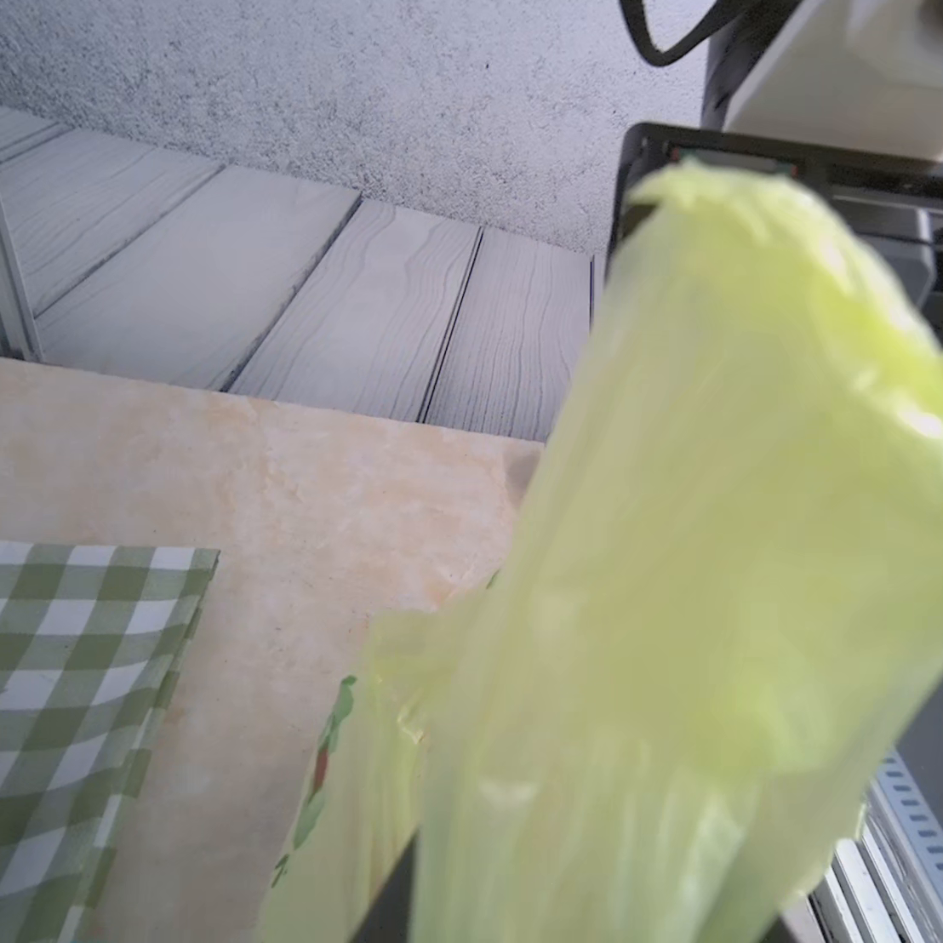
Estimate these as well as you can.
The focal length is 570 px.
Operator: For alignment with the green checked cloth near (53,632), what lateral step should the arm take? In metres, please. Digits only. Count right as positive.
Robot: -0.315
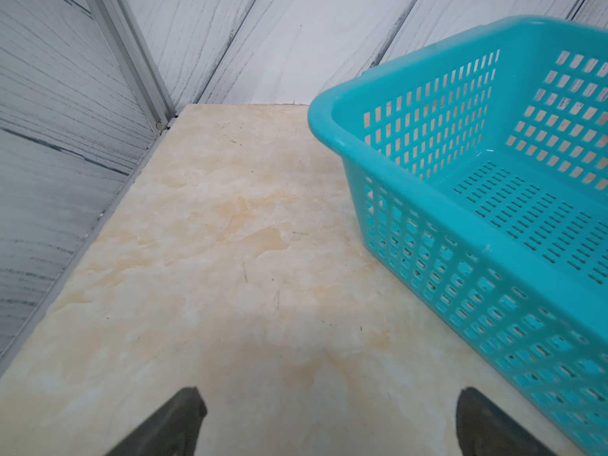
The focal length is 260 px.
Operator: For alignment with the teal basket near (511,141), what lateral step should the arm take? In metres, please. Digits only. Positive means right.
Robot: +0.198
